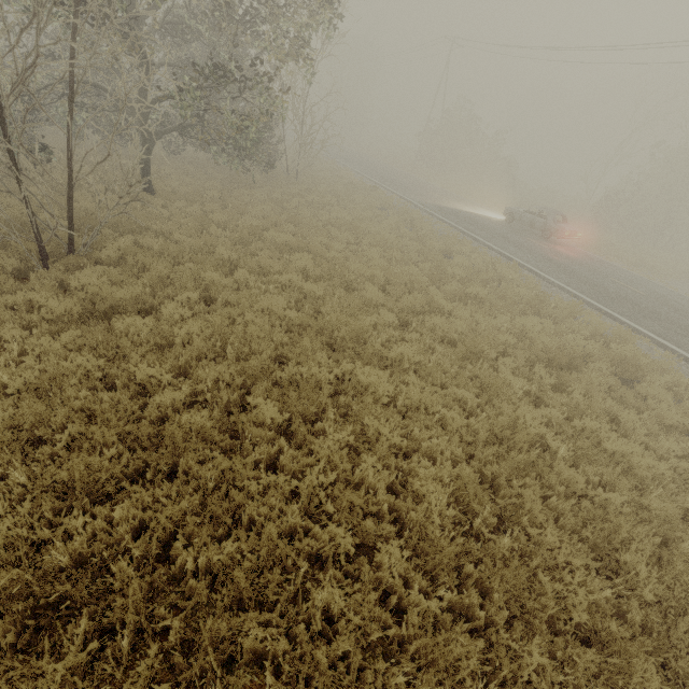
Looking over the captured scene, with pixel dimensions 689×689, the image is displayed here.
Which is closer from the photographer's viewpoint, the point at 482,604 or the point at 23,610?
the point at 23,610

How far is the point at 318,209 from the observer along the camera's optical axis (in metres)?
15.8

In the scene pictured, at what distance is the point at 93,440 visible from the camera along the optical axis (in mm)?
4023

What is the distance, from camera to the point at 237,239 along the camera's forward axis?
34.7ft

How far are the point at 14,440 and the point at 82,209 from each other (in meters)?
8.63

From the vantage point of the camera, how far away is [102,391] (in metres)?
5.11

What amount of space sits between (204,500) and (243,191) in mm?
14201

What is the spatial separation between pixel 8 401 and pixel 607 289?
17501 mm

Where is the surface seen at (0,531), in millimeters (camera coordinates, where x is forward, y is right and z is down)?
(3080, -3075, 1670)

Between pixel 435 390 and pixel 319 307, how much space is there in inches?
139

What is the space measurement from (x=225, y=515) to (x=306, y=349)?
305 cm

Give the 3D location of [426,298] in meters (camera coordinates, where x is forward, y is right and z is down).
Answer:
(9.05, 2.16, -1.20)

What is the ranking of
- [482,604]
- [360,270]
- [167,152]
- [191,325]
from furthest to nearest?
[167,152] > [360,270] > [191,325] > [482,604]

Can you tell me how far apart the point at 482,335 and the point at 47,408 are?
8.27m

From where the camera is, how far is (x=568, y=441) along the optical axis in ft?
18.7

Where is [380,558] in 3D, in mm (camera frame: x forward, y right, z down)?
(3779, 396, 2344)

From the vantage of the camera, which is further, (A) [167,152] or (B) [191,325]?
(A) [167,152]

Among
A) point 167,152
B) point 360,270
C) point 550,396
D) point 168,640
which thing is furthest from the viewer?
point 167,152

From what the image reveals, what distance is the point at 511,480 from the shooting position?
505cm

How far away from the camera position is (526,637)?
332cm

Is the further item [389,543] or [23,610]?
[389,543]
